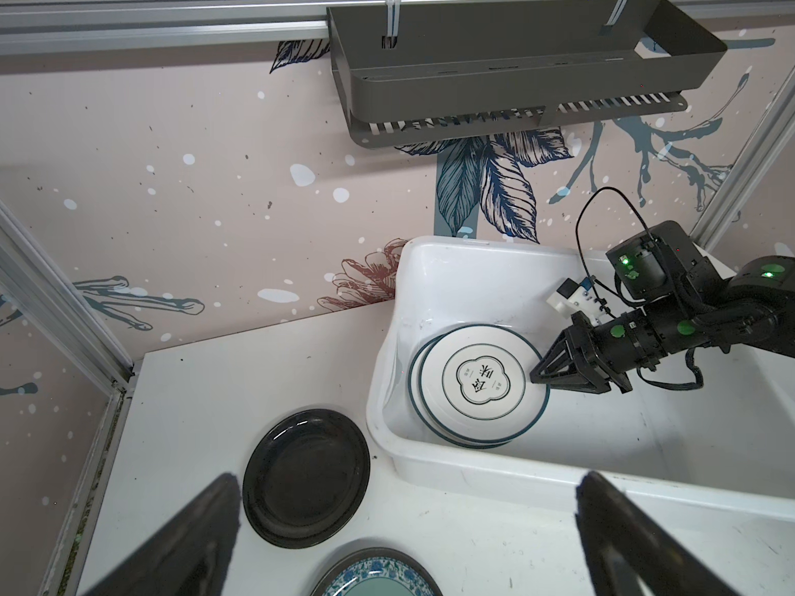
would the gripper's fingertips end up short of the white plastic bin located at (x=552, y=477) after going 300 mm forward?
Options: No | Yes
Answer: No
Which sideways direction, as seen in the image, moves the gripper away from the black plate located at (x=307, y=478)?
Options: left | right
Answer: right
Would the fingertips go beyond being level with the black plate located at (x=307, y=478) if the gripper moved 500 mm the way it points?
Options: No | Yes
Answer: Yes
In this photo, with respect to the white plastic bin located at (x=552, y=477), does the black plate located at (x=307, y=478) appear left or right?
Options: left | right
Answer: left
